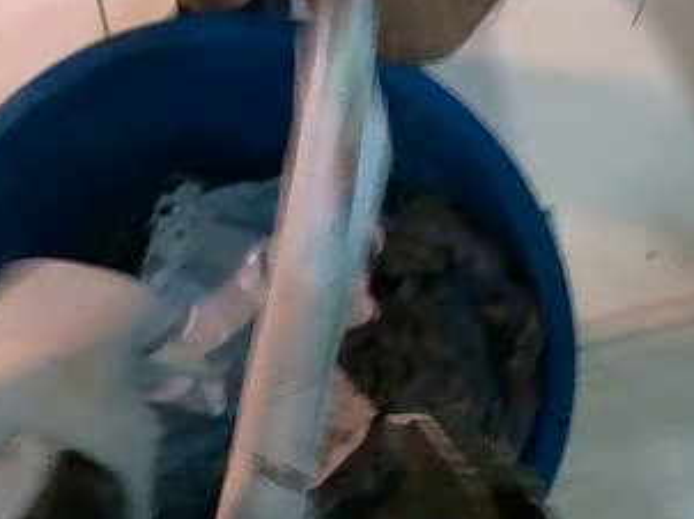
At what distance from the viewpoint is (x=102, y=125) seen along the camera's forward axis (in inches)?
19.69

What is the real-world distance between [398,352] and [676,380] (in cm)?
33.1

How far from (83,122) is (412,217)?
181mm

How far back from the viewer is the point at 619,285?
2.280ft

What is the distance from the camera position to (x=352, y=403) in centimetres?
42.7

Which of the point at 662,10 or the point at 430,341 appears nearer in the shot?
the point at 430,341

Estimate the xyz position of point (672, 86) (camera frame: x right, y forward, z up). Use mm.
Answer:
(235, 729, 127)

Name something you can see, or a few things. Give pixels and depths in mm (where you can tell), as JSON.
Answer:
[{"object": "tube", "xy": [295, 354]}, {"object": "round blue plastic bucket", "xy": [21, 194], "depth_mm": 475}]

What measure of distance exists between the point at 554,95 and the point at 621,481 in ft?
0.922

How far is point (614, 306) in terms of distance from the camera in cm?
69.2

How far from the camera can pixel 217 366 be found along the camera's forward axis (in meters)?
0.480

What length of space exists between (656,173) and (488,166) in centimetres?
32.4

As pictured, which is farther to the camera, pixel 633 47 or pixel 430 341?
pixel 633 47

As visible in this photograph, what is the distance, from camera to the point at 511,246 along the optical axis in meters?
0.431

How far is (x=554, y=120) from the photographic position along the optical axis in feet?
2.357

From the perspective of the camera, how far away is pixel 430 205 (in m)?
0.456

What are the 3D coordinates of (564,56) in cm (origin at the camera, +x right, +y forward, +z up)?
(15.8, 72.9, 15.1)
